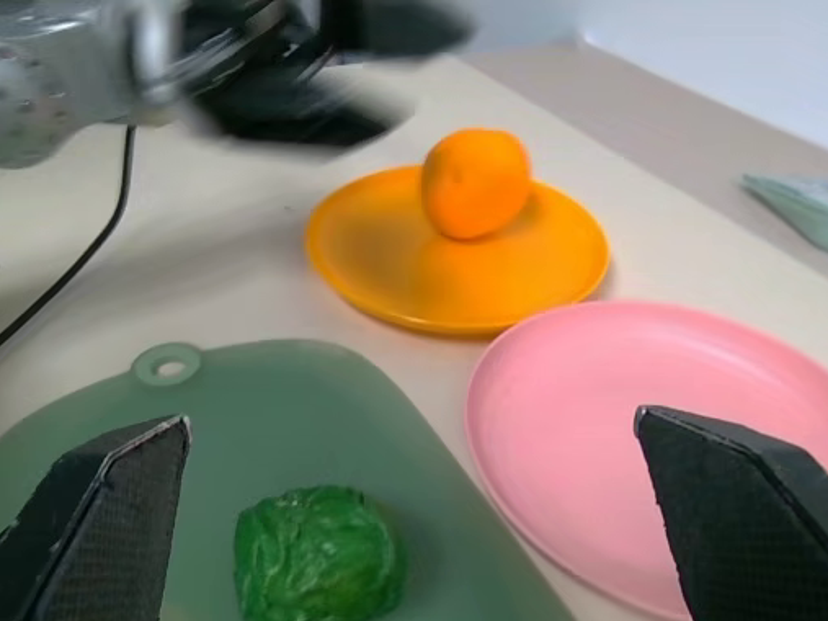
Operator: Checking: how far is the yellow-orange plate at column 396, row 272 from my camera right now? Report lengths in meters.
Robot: approximately 0.416 m
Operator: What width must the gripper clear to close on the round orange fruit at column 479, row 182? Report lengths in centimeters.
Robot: approximately 7.1 cm
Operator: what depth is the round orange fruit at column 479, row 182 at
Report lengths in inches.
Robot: approximately 16.0 in
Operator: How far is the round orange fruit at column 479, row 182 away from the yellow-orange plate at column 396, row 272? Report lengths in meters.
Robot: approximately 0.077 m
